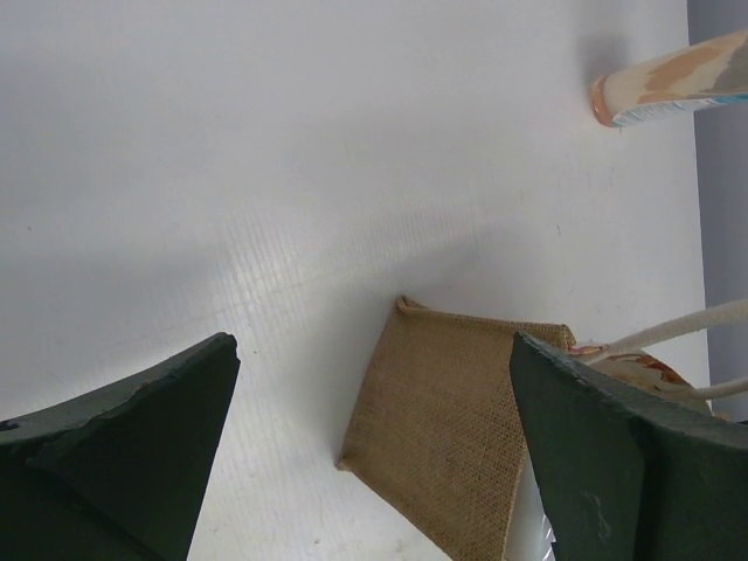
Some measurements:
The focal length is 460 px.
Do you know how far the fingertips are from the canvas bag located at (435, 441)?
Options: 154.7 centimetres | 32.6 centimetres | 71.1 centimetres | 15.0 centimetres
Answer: 15.0 centimetres
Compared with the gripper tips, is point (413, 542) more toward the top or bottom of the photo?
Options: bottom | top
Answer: bottom
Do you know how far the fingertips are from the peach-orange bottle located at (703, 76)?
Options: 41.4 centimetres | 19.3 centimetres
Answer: 41.4 centimetres
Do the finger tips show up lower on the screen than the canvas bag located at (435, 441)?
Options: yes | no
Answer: no
